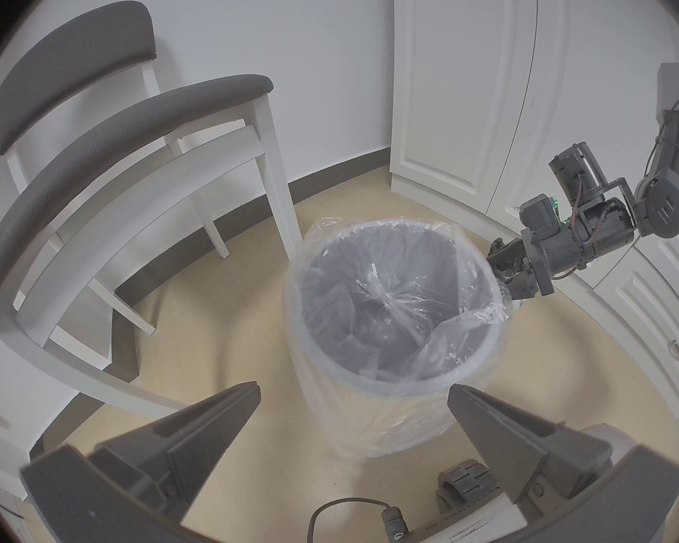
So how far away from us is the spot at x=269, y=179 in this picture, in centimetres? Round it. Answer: 26 cm or so.
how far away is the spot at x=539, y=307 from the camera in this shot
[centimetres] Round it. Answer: Around 42 cm.
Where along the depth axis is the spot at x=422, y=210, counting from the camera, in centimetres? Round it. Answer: Around 73 cm.
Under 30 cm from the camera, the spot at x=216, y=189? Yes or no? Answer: No
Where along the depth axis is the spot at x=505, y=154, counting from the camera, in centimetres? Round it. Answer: About 41 cm.
